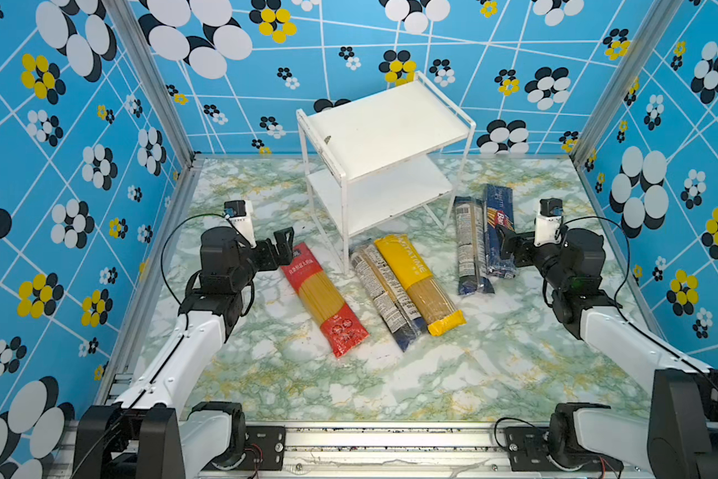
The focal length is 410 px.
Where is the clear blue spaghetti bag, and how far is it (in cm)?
(374, 274), 94.2 cm
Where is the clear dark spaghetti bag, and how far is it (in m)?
(471, 276), 0.938 m
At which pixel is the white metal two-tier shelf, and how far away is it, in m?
(373, 158), 0.766 m
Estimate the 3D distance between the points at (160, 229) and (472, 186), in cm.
87.7
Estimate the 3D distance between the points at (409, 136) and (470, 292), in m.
0.393
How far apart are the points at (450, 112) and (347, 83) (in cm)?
34.5
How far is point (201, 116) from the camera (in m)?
1.161
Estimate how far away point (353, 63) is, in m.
1.038
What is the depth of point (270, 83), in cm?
108.5
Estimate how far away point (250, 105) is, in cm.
113.7
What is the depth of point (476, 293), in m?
0.930
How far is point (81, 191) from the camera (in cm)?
79.5
